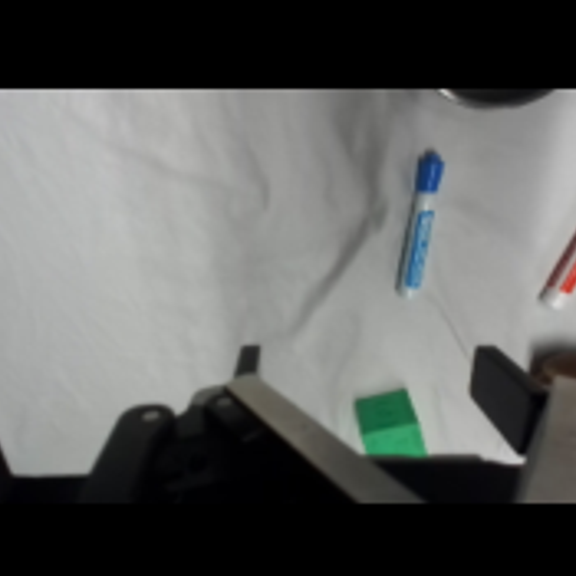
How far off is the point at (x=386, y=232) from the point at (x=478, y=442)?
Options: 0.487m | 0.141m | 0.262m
0.262m

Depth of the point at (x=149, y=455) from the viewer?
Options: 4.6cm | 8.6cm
8.6cm

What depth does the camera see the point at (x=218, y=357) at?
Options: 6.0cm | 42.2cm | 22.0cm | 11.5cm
42.2cm

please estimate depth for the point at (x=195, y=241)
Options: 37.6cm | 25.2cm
37.6cm

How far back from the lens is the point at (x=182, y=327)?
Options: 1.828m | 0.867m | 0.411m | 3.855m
0.411m

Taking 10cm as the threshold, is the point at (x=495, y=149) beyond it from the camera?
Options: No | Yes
Yes

